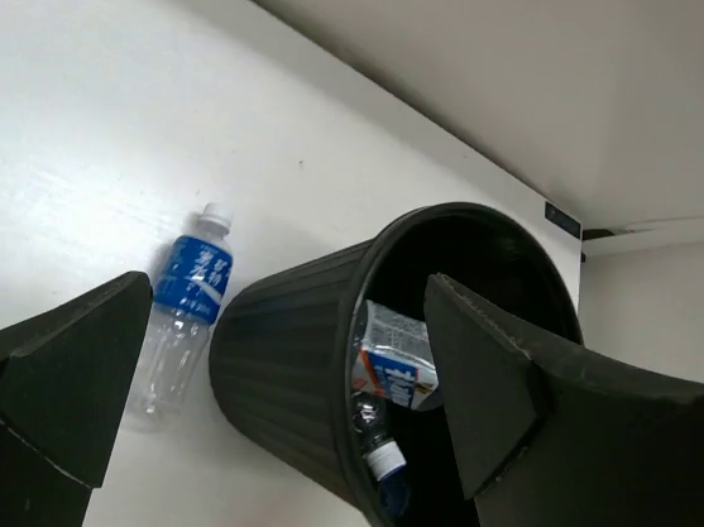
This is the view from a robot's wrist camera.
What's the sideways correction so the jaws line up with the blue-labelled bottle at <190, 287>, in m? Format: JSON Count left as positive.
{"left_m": 0.097}
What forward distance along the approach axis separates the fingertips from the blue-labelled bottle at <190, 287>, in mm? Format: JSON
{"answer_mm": 159}
